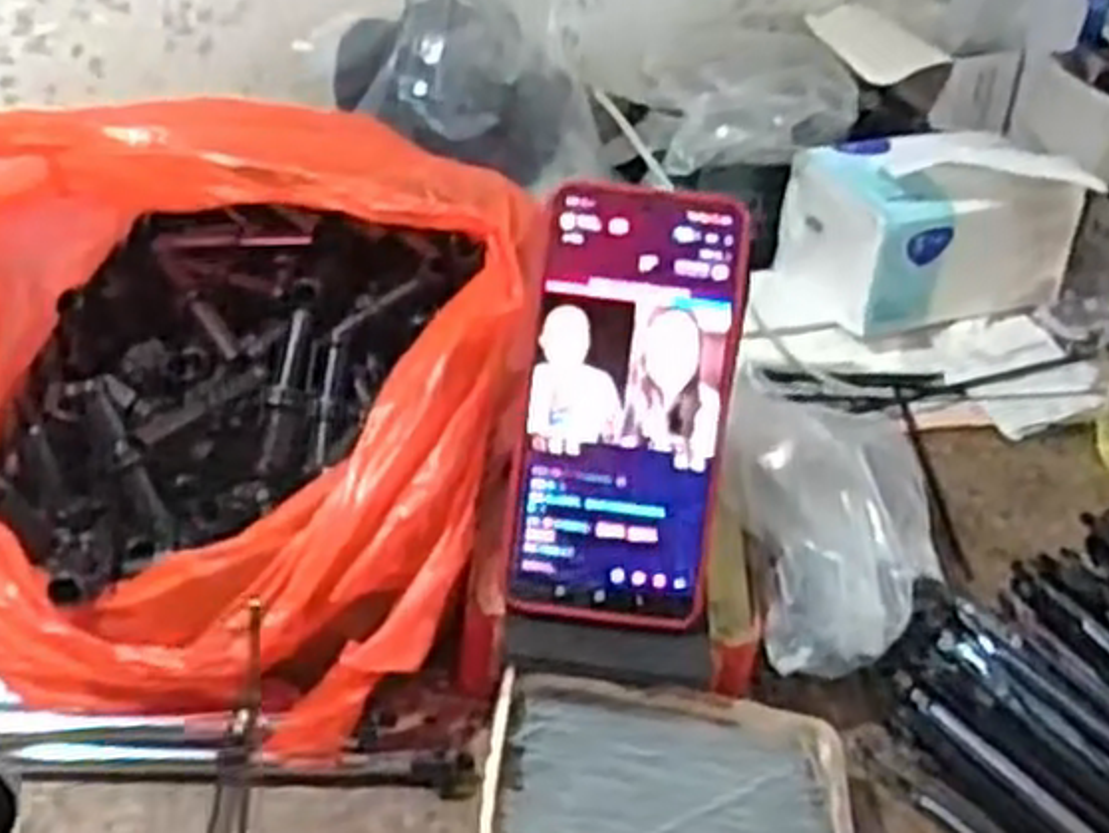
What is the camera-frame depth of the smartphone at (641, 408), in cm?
52.0
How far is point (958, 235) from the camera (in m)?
0.747
